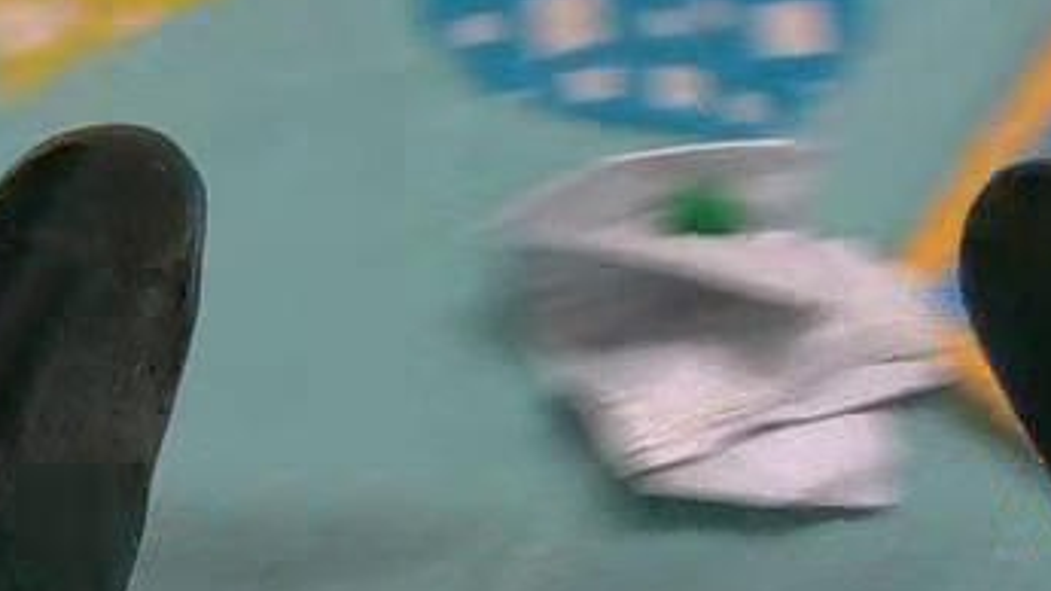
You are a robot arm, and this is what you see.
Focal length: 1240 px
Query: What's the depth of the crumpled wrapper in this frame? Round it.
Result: 26cm.
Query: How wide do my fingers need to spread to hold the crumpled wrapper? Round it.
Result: 9cm.
